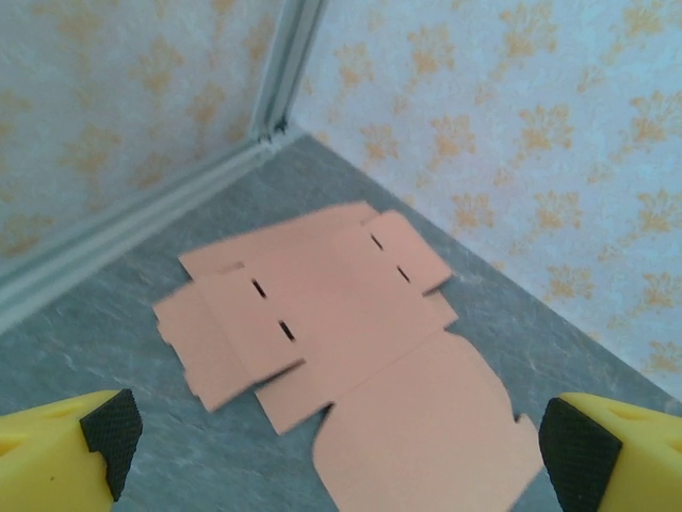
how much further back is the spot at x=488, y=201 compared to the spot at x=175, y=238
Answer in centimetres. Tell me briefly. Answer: The spot at x=488, y=201 sits 11.5 cm further back.
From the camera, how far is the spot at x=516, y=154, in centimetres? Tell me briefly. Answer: Close to 45.0 cm.
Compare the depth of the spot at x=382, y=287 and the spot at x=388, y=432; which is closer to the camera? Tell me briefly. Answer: The spot at x=388, y=432, it seems.
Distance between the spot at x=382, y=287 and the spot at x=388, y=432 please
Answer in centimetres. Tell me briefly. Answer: I'd say 13.7 cm.
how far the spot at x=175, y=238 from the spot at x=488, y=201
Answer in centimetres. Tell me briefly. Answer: About 34.9 cm, straight-line.
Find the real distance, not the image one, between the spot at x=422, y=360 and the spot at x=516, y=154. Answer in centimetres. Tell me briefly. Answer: roughly 24.4 cm
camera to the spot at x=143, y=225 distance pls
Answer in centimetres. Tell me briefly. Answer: It's 37.7 cm away.
